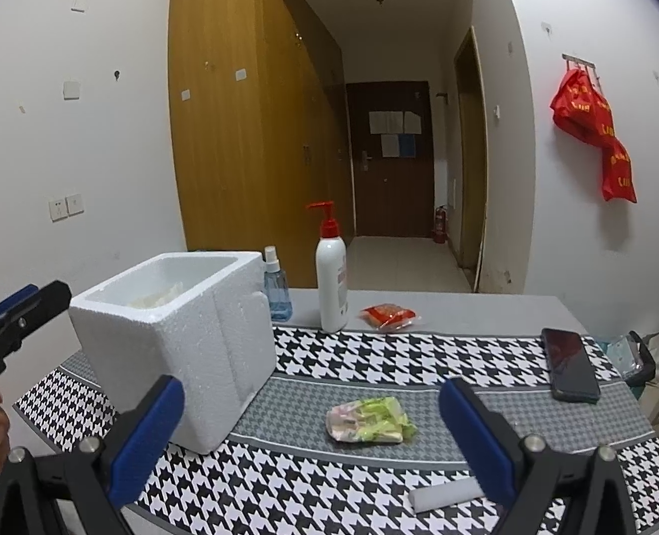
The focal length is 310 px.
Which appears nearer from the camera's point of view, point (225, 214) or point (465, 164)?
point (225, 214)

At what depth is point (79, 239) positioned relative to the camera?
97.8 centimetres

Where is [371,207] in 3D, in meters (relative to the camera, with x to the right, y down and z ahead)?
(0.556, -0.784, 3.949)

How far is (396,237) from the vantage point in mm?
3965

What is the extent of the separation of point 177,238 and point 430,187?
3.090 metres

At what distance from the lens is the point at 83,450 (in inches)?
1.97

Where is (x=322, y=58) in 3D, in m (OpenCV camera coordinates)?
(-0.030, -2.005, 2.423)

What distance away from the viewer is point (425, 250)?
339.3cm

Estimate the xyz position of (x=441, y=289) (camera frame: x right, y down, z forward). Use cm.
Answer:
(92.8, 17.3, 242.1)

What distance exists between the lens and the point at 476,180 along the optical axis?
8.161 ft

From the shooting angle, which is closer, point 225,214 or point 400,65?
point 225,214

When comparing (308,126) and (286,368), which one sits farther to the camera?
(308,126)

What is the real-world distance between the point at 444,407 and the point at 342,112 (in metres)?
3.694

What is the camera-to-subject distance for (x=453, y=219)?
3.163 m

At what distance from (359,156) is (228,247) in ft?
8.689

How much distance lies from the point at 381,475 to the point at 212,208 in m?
1.631

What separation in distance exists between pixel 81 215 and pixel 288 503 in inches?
53.30

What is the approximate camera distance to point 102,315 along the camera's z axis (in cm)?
21.6

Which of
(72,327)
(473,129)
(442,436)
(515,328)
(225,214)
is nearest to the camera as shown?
(442,436)

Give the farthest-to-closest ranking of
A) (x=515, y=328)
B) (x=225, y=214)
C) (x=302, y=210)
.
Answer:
(x=302, y=210) → (x=225, y=214) → (x=515, y=328)

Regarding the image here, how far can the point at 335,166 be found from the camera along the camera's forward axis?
9.820ft

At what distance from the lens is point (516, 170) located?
1300 mm

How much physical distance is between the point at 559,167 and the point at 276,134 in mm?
1445
